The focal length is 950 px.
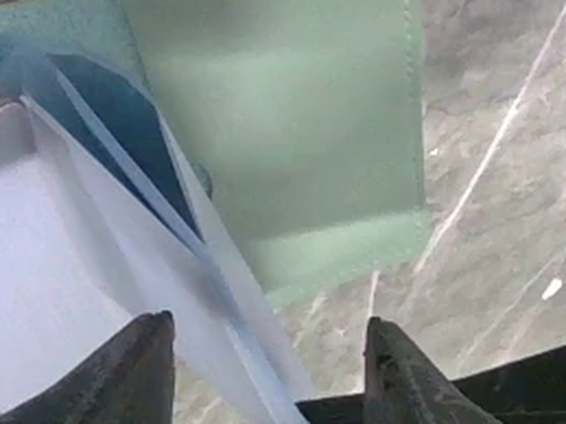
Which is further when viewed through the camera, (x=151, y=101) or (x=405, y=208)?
(x=405, y=208)

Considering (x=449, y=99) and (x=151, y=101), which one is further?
(x=449, y=99)

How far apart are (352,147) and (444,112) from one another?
0.031 m

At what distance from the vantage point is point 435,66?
24.6cm

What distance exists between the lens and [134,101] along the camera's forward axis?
188 mm

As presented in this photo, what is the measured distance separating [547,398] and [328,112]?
3.97 inches

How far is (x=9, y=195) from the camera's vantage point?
17.5 cm

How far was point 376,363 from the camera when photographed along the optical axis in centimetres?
12.5

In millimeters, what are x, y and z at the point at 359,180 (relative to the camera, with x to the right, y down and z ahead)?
(21, -8, 253)

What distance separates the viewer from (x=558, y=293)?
352 mm

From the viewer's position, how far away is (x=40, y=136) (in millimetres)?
172

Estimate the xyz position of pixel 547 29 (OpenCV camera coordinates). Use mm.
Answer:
(75, -51, 264)

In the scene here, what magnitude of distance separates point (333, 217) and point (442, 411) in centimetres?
15.4

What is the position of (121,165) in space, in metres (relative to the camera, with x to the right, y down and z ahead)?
(-0.031, -0.009, 0.183)

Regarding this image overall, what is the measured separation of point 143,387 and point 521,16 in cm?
17.4

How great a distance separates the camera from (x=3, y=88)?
0.165m

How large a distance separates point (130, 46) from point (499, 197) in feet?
0.481

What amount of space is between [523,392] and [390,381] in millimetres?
54

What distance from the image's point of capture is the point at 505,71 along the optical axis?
0.264m

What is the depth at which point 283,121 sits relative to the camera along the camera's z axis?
22.7cm
